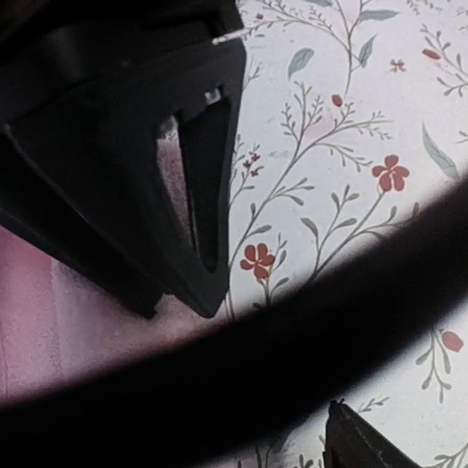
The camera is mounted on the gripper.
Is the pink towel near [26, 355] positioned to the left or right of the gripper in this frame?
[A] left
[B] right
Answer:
A
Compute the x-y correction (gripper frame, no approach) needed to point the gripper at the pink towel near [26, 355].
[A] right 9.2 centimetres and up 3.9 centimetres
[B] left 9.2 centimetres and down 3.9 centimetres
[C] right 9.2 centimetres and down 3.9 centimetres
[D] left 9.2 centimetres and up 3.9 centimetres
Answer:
B
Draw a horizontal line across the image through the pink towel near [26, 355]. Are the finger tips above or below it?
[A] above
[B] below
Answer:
B
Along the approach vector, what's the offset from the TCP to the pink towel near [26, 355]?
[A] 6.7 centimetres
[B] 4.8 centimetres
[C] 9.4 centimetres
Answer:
A
